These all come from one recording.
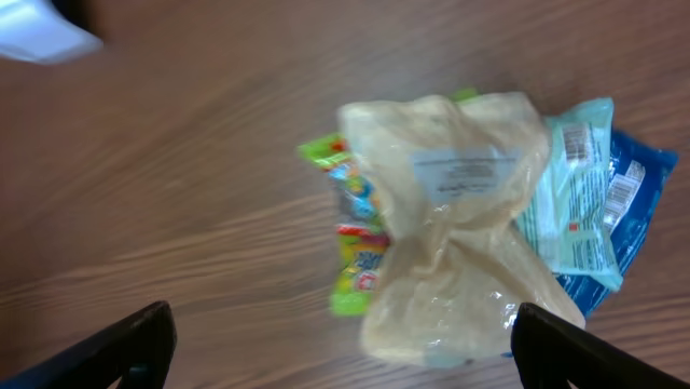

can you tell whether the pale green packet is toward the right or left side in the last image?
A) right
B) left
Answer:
A
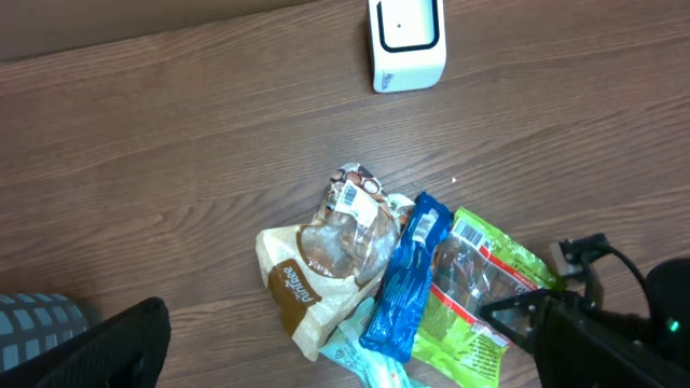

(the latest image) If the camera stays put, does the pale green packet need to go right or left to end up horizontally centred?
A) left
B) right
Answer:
A
